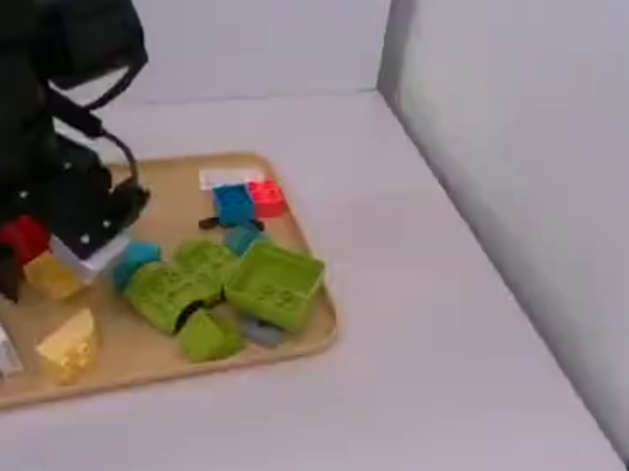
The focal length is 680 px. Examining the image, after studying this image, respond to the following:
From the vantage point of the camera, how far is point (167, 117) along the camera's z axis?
76.8cm

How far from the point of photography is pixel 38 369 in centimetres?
48.8

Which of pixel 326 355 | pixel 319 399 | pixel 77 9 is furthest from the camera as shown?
pixel 326 355

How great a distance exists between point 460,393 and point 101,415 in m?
0.27

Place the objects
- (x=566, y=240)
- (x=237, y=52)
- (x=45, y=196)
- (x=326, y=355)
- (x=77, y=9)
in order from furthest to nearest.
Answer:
(x=237, y=52) > (x=566, y=240) > (x=326, y=355) > (x=45, y=196) > (x=77, y=9)

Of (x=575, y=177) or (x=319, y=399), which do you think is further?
(x=575, y=177)

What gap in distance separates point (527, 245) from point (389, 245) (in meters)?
0.12

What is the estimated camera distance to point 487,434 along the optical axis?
1.615ft

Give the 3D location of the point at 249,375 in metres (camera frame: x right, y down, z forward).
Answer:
(-0.050, 0.107, 0.508)

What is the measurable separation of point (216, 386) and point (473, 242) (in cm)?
29.8

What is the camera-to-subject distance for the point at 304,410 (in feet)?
1.61

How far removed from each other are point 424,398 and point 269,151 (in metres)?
0.34

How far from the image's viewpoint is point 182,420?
47.2 cm

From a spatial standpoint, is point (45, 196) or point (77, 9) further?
point (45, 196)

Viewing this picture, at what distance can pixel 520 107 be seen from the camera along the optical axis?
0.62 m

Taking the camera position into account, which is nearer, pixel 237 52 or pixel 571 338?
pixel 571 338

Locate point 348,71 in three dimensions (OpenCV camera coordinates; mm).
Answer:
(42, -202, 835)

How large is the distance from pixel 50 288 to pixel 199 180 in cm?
20.1

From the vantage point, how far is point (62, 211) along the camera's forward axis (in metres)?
0.46

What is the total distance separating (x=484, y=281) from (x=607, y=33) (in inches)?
9.10

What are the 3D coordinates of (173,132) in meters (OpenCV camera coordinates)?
(-0.156, -0.113, 0.745)

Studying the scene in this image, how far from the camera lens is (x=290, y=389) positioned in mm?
502

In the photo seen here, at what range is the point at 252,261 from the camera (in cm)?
54.2
